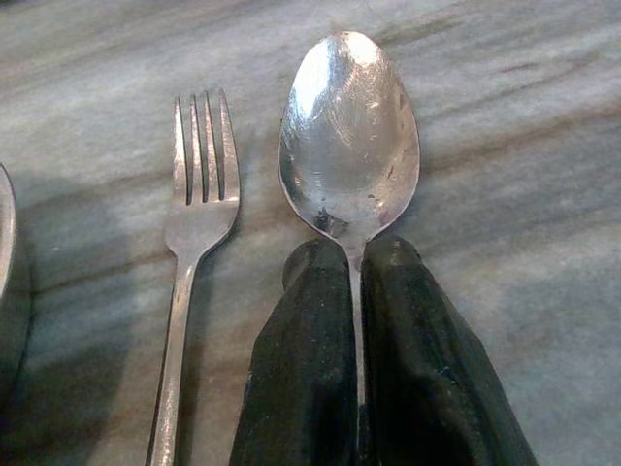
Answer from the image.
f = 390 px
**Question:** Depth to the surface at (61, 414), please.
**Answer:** 0.09 metres

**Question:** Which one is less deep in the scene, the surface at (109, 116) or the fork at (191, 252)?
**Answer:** The fork at (191, 252)

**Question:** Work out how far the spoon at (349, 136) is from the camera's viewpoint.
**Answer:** 0.12 metres

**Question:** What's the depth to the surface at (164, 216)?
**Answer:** 0.12 metres

